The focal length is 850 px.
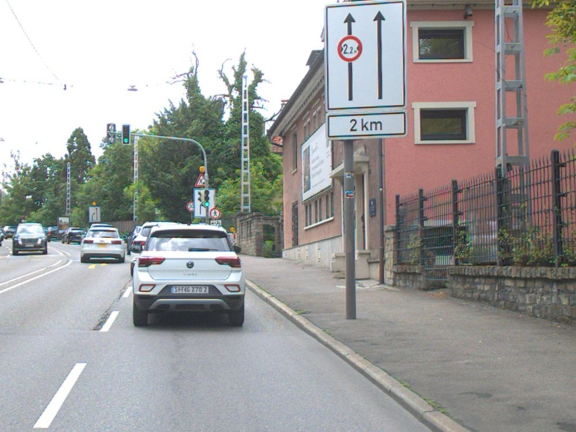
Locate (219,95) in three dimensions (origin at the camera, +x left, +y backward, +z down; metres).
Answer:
(4.71, -57.81, -7.81)

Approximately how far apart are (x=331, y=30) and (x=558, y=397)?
754 centimetres

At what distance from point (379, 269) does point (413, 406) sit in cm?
1418

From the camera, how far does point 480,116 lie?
68.5 ft

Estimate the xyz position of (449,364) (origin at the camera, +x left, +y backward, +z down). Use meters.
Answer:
(-1.64, -8.81, 1.44)

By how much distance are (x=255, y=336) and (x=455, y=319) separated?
2.93 meters

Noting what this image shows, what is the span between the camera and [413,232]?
1929cm

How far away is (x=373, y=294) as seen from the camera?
685 inches

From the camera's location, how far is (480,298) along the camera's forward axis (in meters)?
14.9

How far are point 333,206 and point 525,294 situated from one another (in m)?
14.9

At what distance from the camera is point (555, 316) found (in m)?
12.0

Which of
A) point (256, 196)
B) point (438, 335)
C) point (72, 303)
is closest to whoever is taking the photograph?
point (438, 335)

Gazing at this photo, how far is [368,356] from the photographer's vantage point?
9.53 metres

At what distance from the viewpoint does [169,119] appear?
5689 centimetres

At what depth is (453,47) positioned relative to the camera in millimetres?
23124

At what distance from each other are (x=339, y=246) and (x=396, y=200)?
19.3ft

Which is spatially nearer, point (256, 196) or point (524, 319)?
point (524, 319)

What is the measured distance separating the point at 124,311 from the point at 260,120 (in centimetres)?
4088

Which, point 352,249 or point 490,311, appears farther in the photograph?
point 352,249

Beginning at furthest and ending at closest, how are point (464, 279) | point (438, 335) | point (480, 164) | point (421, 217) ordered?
point (480, 164) > point (421, 217) > point (464, 279) > point (438, 335)

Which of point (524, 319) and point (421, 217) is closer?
point (524, 319)

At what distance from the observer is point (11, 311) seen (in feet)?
48.9

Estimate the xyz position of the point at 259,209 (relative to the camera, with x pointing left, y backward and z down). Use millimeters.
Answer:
(1672, -49725, -360)
